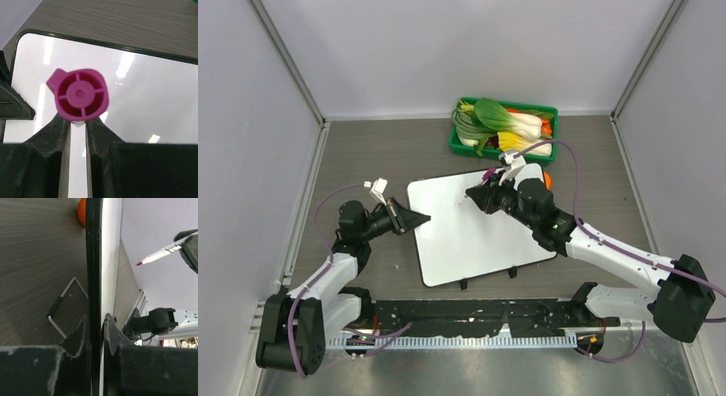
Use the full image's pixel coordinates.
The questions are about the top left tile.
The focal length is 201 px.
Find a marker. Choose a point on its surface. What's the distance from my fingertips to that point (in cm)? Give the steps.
Where the fingertips would meet: at (78, 111), depth: about 14.9 cm
Marker: at (80, 94), depth: about 6.8 cm
Ahead = object depth - fingertip depth = 6.8 - 14.9 = -8.1 cm
Right of the fingertips: about 0.2 cm
Down from the fingertips: about -1.6 cm
Total distance = sqrt(ahead^2 + right^2 + down^2) = sqrt((-8.1)^2 + 0.2^2 + (-1.6)^2) = 8.3 cm
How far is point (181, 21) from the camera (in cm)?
41.0
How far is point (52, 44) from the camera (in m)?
0.26
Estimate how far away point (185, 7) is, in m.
0.42
